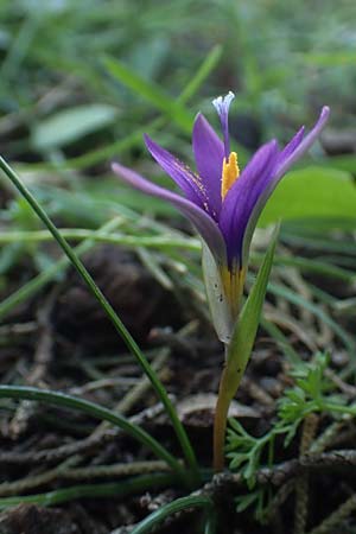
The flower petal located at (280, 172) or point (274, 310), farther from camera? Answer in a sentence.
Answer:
Of the flower petal located at (280, 172) and point (274, 310), the camera is farther from point (274, 310).
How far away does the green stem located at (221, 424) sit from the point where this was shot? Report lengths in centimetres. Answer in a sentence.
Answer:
Looking through the camera, the green stem located at (221, 424) is about 16.8 centimetres away.
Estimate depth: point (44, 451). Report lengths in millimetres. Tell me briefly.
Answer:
Measured from the camera, point (44, 451) is 187 millimetres away.
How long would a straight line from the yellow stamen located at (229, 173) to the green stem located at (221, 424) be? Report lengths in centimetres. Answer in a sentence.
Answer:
distance from the yellow stamen located at (229, 173) to the green stem located at (221, 424) is roughly 3.8 centimetres
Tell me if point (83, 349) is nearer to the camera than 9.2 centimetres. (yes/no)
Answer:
no
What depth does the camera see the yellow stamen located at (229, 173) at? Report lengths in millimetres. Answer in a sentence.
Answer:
From the lens, the yellow stamen located at (229, 173) is about 160 millimetres away.
